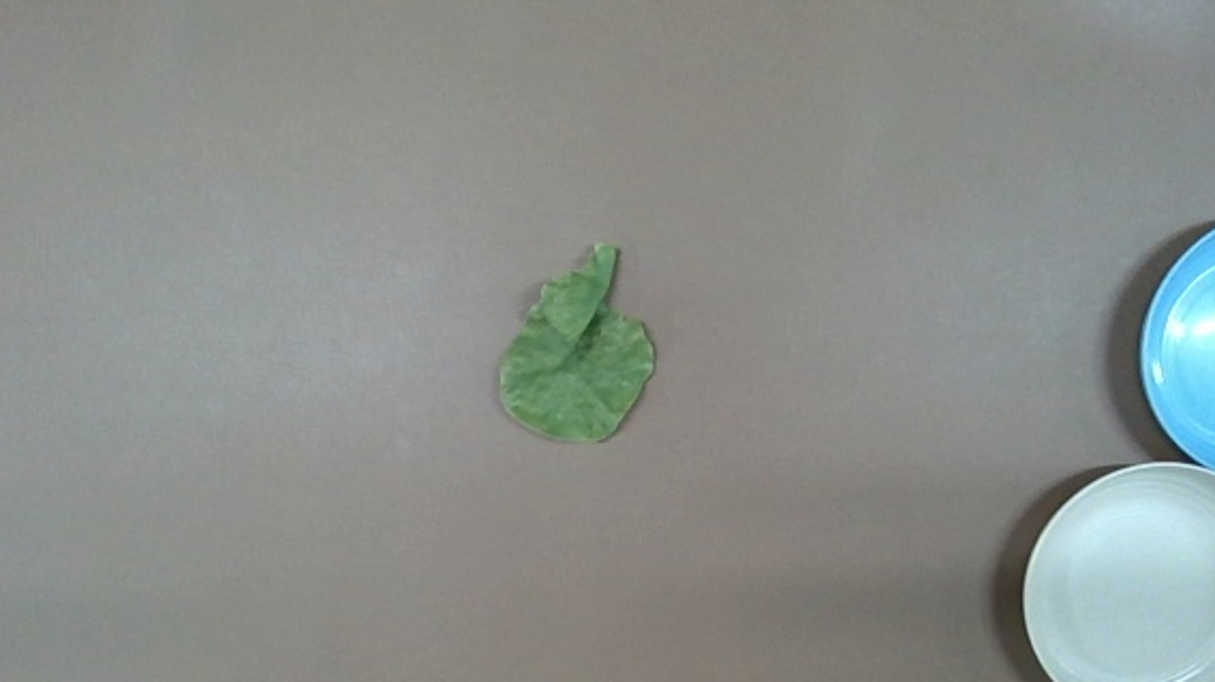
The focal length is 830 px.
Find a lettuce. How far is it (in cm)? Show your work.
Position in the image: (578, 366)
Opposite edges: (527, 312), (648, 380)
Size in pixels = sqrt((648 - 527)^2 + (380 - 312)^2) = 139 px
Physical size ≈ 10.3 cm
Depth = focal length * physical size / size in pixels = 830 * 10.3 / 139 = 61.5 cm
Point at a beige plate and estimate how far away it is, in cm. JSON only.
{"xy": [1151, 593], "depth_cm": 62.4}
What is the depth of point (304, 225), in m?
0.615
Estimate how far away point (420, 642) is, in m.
0.638
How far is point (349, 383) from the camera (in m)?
0.624
